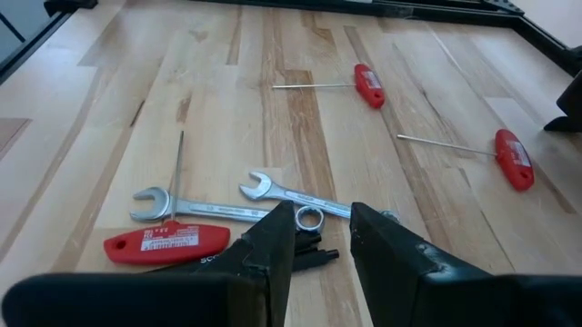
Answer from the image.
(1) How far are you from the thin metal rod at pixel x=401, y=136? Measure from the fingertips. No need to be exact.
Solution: 22 centimeters.
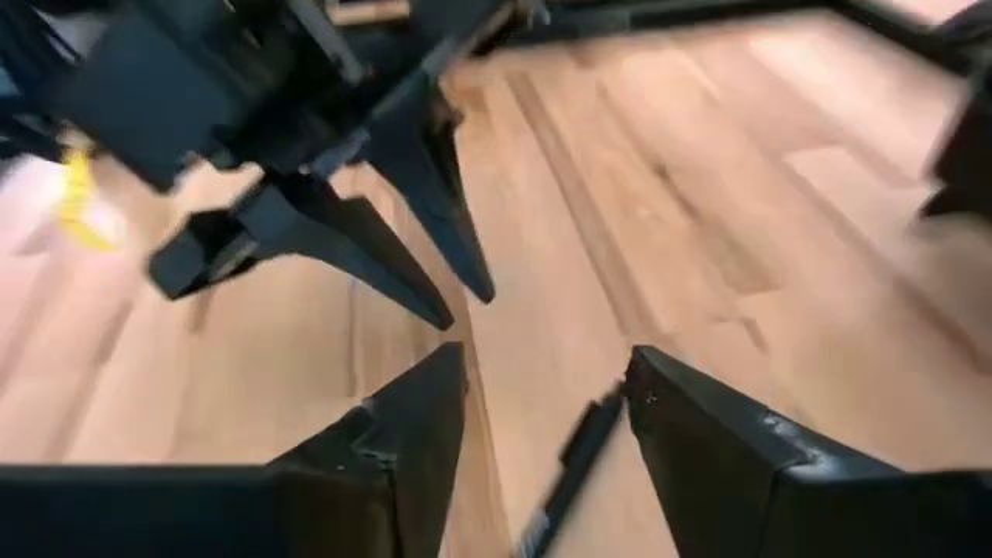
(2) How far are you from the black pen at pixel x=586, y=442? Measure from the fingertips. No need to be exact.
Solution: 10 centimeters.
